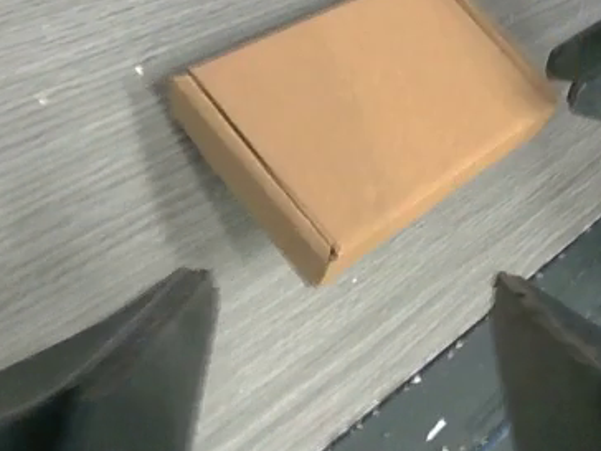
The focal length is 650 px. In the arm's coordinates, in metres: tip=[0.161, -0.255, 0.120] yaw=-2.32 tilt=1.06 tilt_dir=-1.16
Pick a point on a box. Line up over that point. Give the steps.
Box: pixel (347, 119)
Where the gripper would land: (176, 266)
Error right in the image: about 0.044 m
Error up in the image: about 0.052 m
Image right, in the arm's axes = (cos(yaw), sin(yaw)) = (cos(-2.32), sin(-2.32)) = (-0.681, -0.732)
Image up, in the arm's axes = (-sin(yaw), cos(yaw)) = (0.732, -0.681)
Move = error right * image right + error up * image up = 0.044 * (-0.681, -0.732) + 0.052 * (0.732, -0.681) = (0.008, -0.068) m
Target = tip + move = (0.161, -0.255) + (0.008, -0.068) = (0.169, -0.323) m
Distance to move = sqrt(0.008^2 + (-0.068)^2) = 0.068 m
Lined up already (within 0.02 m)? 0.068 >= 0.02, so no
